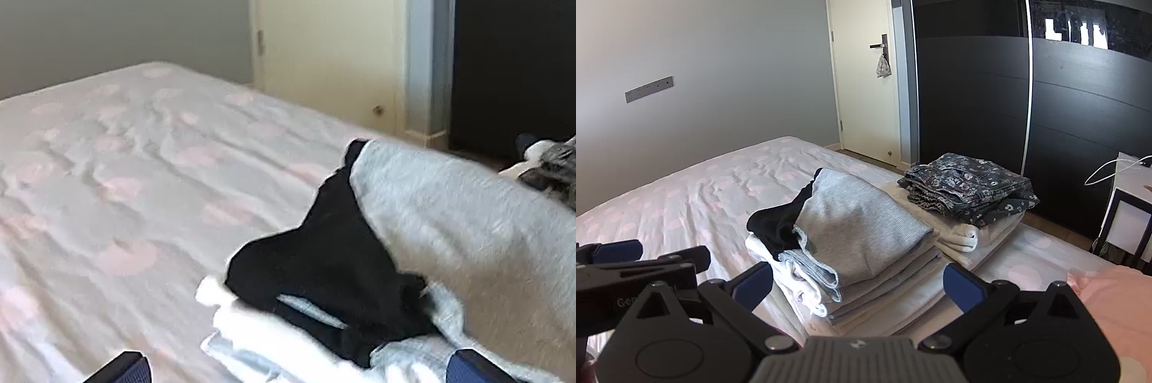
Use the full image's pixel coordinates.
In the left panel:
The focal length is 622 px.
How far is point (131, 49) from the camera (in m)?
2.143
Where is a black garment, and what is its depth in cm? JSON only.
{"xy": [332, 275], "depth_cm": 34.8}
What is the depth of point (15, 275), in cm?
64.5
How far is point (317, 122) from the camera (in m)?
1.045
